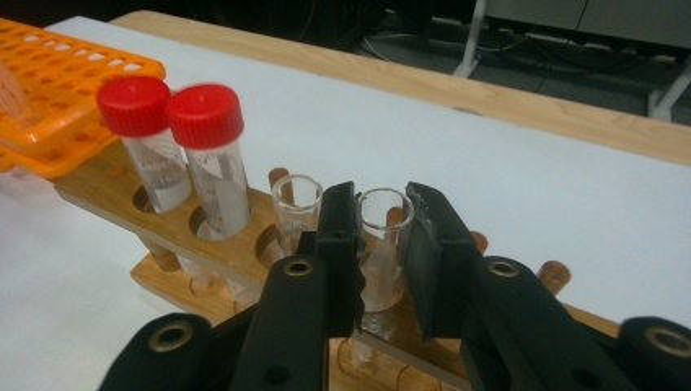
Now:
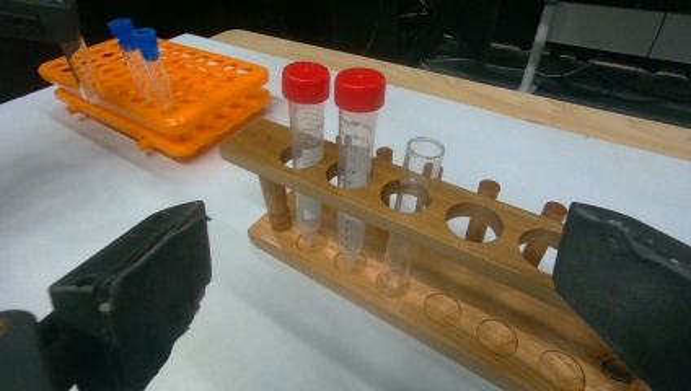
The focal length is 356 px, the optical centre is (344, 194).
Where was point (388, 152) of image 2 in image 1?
[283, 174]
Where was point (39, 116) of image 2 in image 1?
out of view
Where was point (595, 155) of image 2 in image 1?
[526, 147]
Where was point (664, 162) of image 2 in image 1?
[591, 151]
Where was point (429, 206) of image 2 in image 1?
hidden
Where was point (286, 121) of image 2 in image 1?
hidden
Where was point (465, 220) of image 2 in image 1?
hidden
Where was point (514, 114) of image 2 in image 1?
[446, 102]
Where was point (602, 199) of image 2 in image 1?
[533, 198]
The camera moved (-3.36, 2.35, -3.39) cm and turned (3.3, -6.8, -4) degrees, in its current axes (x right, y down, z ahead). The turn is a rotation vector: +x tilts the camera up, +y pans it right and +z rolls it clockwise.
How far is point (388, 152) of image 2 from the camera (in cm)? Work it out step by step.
In image 1: (283, 174)
Lens distortion: small
Corrected for the turn = (283, 174) rotated by (-3.3, 6.8, 4) degrees = (327, 192)
Parallax in x = 327 - 388 = -61 px
Pixels from centre = 327 - 344 = -17 px
Depth = (focal length × move right - pixels from centre × move ahead) / parallax = (356 × (-3.36) - (-17) × (-3.39)) / (-61) = (-1196.16 - 57.63) / (-61) = -1253.79 / (-61) = 20.6 cm
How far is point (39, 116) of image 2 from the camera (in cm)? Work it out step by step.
In image 1: out of view, so can't triangulate
Depth ≈ 40.5 cm
